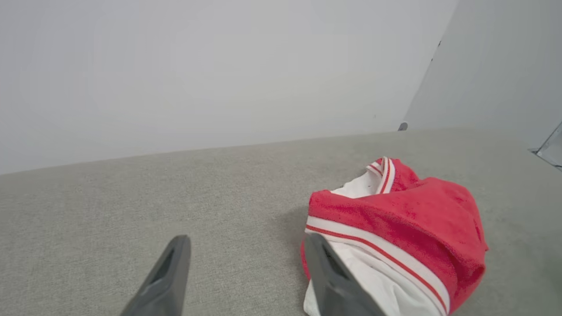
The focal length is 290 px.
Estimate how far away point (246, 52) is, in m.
0.51
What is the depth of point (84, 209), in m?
0.34
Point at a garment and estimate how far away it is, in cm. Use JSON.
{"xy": [397, 222], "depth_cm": 23.8}
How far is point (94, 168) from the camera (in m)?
0.41
